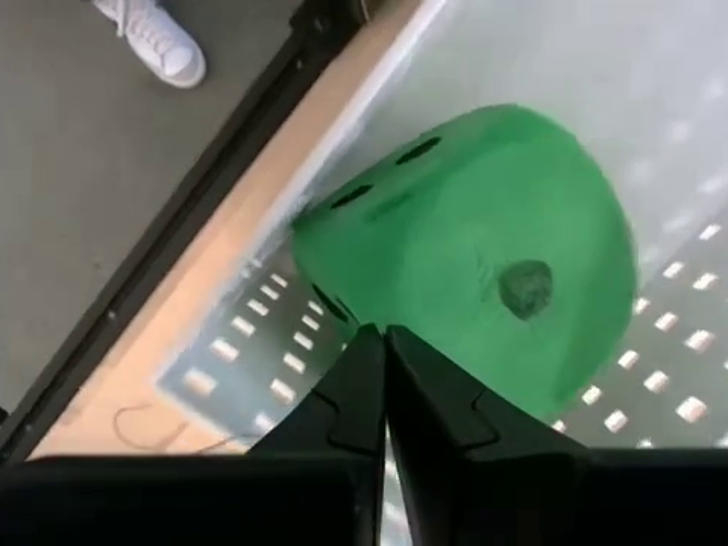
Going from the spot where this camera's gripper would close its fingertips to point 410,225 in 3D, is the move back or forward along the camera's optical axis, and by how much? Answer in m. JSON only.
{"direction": "forward", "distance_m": 0.020}

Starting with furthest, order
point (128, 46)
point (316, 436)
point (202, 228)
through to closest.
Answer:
point (128, 46)
point (202, 228)
point (316, 436)

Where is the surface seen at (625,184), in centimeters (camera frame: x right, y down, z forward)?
(10.8, -3.7, 20.7)

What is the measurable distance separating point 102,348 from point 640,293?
250mm

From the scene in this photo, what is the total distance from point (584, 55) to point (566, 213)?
101mm

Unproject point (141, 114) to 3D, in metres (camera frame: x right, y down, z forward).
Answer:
(-0.386, -0.275, 0.837)

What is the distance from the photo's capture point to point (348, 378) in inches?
3.09

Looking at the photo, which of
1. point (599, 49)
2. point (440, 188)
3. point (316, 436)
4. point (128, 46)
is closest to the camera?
point (316, 436)

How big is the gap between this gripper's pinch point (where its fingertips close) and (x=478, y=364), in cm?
3.4

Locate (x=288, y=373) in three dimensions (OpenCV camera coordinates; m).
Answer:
(-0.023, 0.030, 0.147)

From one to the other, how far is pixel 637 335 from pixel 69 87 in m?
0.947

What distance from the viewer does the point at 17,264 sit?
2.925 feet

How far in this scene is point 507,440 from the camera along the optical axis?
61 mm

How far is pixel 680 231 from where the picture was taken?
0.212m

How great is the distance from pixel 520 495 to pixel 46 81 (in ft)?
3.370

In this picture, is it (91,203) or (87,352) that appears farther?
(91,203)

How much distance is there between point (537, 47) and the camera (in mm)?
194

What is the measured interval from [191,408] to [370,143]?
133mm

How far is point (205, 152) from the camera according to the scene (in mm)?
212

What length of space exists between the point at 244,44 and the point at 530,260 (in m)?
0.827

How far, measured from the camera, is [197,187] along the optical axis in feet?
0.709

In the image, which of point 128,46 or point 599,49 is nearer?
point 599,49

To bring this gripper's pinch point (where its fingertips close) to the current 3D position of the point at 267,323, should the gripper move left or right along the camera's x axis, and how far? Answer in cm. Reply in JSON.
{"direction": "left", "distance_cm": 3.9}

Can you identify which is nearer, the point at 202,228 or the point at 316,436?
the point at 316,436

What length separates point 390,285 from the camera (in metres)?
0.130

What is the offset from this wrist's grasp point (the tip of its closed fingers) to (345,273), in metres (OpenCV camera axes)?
(-0.012, -0.018, 0.025)

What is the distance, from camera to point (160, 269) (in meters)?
0.226
